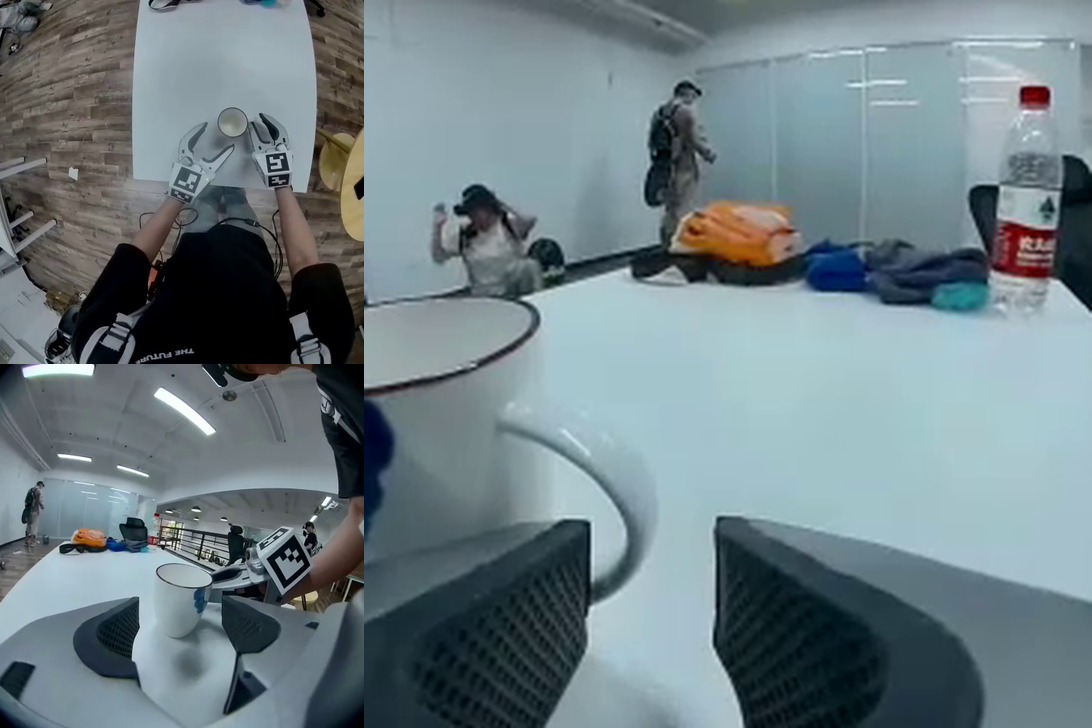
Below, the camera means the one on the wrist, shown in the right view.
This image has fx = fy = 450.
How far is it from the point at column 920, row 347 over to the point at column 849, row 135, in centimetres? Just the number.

494.5

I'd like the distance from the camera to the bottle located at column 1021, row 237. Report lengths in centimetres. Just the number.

41.6

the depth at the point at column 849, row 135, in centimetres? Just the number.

451.3

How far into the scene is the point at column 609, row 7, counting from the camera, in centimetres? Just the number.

359.2

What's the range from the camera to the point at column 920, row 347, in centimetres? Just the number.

37.4

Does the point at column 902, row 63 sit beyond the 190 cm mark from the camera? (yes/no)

Yes

